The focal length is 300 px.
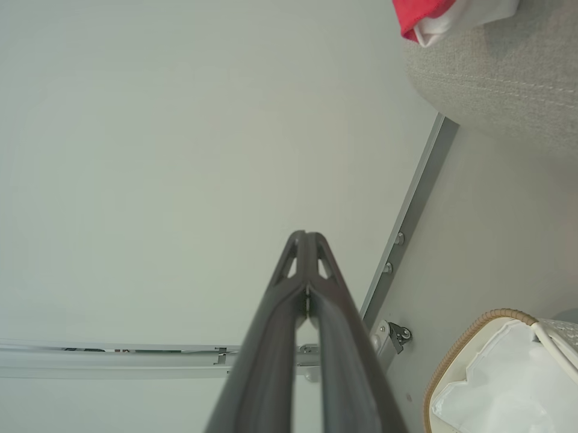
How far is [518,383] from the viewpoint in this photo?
0.41m

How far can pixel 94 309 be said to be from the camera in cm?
76.1

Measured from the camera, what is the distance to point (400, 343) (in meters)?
0.73

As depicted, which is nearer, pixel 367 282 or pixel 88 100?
pixel 88 100

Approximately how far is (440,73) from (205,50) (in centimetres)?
43.1

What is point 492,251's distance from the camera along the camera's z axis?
1.803 feet

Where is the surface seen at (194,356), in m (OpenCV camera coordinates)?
(-0.260, 0.386, 0.815)

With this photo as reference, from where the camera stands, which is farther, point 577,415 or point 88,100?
point 88,100

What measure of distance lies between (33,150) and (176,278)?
1.315ft

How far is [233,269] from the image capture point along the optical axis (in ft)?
2.51

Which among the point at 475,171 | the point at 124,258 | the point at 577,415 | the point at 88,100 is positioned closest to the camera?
the point at 577,415

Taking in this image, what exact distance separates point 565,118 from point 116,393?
0.90 metres

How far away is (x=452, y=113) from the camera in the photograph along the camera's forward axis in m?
0.30

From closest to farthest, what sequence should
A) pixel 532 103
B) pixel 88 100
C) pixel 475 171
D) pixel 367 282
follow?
pixel 532 103 < pixel 88 100 < pixel 475 171 < pixel 367 282

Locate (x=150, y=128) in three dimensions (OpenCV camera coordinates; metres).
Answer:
(-0.269, -0.171, 0.579)

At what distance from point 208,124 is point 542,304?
2.181ft

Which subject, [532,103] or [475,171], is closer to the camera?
[532,103]

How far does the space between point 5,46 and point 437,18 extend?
67.1 cm

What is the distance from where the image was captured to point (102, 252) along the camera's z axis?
686mm

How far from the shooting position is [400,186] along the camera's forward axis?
0.70 meters

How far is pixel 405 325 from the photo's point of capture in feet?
2.61

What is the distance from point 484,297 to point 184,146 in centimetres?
66.6

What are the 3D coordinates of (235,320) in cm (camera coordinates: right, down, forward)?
(-15.1, 29.7, 84.8)
